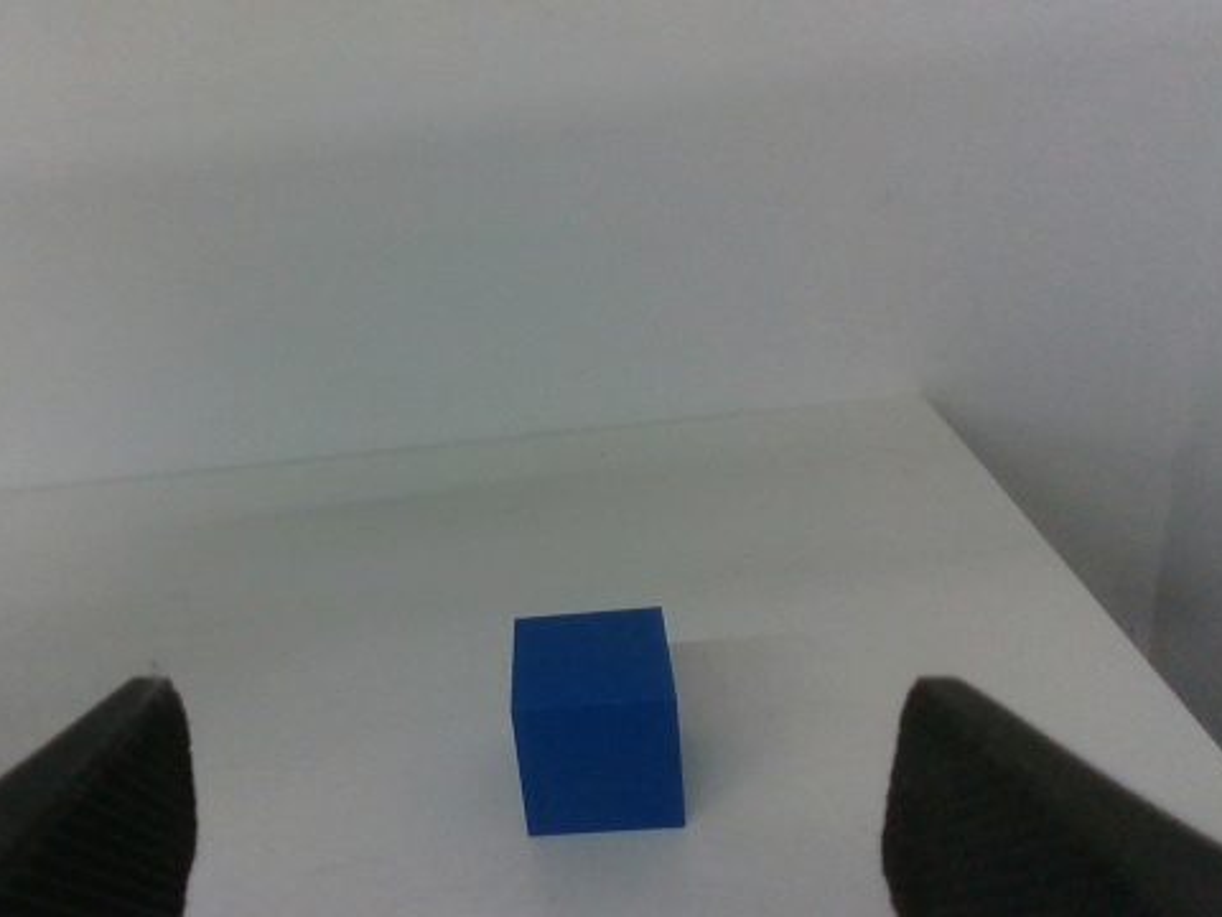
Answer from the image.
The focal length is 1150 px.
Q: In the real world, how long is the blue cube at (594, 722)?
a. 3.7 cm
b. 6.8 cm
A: b
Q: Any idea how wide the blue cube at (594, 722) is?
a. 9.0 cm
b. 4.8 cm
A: b
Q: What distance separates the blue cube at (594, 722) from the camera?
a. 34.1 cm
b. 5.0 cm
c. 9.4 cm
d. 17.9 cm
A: a
